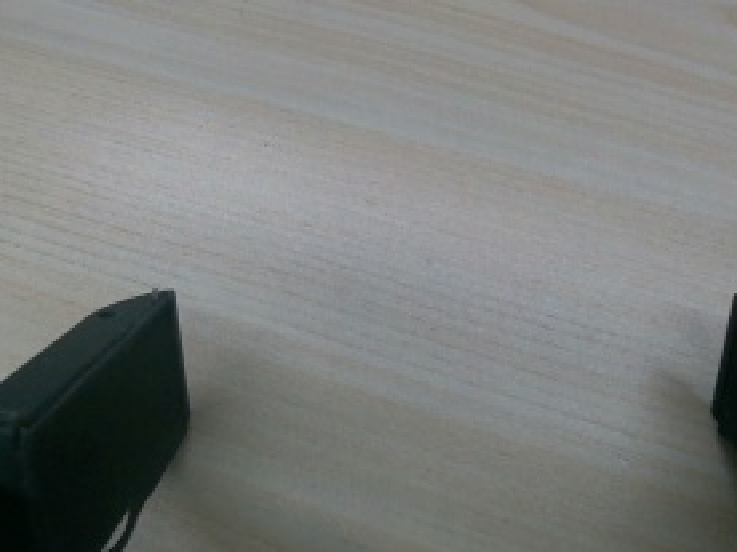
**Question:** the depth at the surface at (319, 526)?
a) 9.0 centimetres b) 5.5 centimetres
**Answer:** a) 9.0 centimetres

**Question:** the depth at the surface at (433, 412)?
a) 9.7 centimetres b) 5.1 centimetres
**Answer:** a) 9.7 centimetres

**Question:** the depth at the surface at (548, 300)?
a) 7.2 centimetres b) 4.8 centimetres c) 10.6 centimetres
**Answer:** c) 10.6 centimetres

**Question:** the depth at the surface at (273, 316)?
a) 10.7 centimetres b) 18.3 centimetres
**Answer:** a) 10.7 centimetres

